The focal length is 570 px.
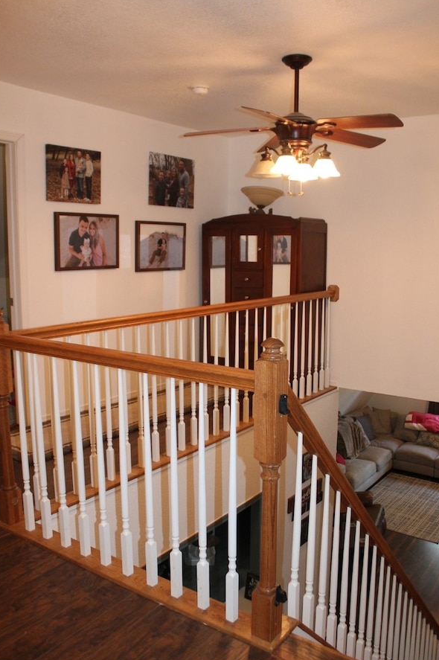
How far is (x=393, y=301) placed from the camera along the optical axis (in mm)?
5380

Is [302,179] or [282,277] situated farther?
[282,277]

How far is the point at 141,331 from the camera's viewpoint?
5123mm

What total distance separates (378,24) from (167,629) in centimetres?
294

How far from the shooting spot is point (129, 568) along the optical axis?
7.75ft

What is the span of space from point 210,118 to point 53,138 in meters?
1.48

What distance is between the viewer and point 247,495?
449cm

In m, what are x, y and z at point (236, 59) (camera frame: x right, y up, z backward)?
(0.10, 1.64, -3.47)

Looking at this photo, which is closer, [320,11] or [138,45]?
[320,11]

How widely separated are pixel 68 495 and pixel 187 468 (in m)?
0.89

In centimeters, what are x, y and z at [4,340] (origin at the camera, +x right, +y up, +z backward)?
(-101, -5, -268)

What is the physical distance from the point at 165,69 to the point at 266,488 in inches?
113

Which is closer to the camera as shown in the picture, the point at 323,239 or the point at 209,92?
the point at 209,92

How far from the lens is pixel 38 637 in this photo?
2.04 metres

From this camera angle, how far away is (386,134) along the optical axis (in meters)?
5.24

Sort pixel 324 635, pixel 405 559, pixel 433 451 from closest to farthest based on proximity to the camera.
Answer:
pixel 324 635, pixel 405 559, pixel 433 451

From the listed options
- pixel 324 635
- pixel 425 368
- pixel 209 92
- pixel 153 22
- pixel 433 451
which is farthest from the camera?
pixel 433 451

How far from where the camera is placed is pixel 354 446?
9574mm

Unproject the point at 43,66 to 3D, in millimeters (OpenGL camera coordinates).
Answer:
(-1126, 1686, -3675)

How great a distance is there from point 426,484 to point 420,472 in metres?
0.28

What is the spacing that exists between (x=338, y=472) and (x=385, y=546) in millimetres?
737

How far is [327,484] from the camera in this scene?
7.19ft

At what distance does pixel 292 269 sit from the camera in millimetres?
5404
